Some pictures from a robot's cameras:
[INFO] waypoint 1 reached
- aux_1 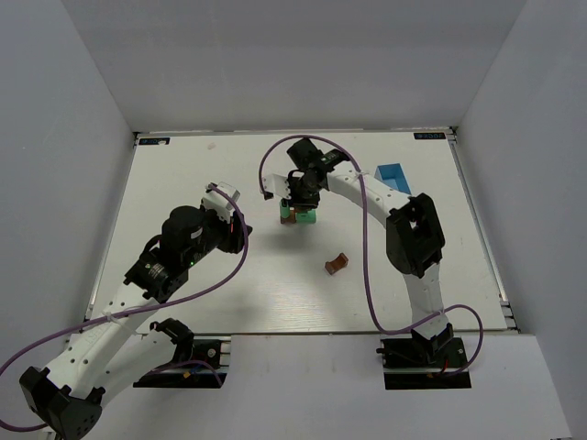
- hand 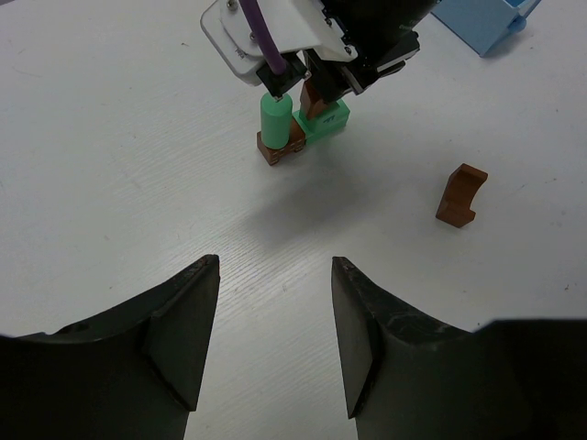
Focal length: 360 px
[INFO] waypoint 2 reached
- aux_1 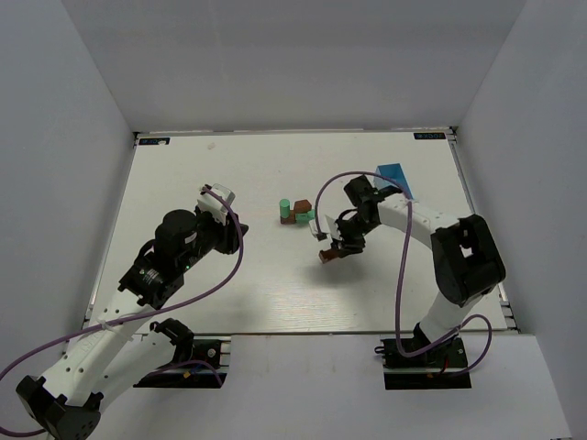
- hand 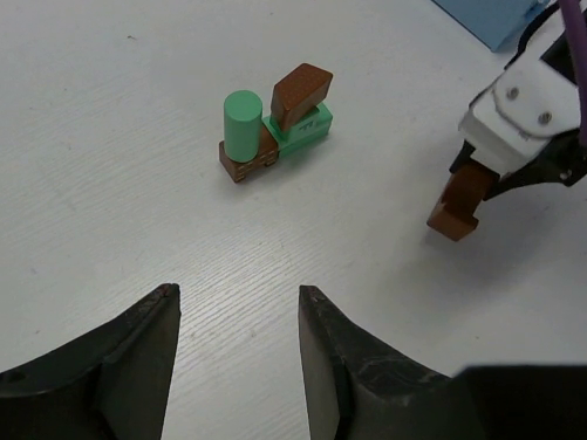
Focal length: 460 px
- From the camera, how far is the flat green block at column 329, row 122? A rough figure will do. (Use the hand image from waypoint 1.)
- 382 millimetres, roughly.
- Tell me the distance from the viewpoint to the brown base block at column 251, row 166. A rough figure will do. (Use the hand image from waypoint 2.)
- Its depth is about 409 millimetres.
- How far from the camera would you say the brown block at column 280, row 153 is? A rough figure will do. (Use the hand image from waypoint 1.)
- Roughly 390 millimetres.
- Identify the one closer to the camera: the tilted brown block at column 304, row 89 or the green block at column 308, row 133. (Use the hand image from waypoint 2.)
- The tilted brown block is closer to the camera.
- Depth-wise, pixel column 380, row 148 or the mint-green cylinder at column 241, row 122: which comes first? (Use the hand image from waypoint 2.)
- The mint-green cylinder at column 241, row 122, by the look of it.
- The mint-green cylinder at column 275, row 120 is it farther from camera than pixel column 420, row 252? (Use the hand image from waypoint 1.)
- No.
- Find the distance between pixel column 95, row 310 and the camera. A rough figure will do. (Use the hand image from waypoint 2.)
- The depth is 358 millimetres.
